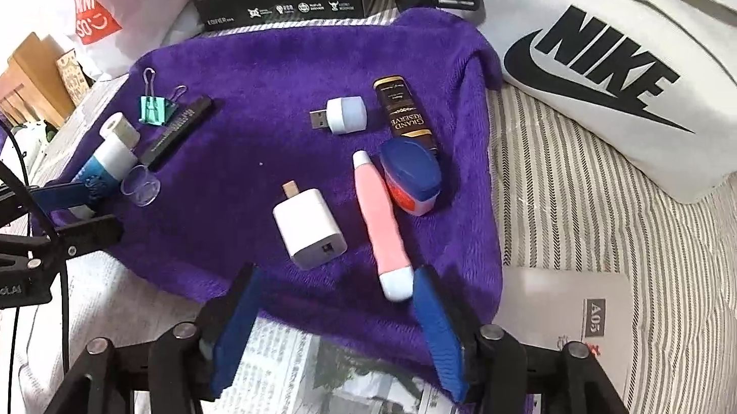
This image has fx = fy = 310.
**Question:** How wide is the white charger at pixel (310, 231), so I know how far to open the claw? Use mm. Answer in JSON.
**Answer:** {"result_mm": 26}

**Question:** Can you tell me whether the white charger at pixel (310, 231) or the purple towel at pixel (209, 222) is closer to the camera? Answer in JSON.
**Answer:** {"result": "white charger"}

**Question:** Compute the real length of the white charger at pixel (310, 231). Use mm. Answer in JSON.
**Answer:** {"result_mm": 47}

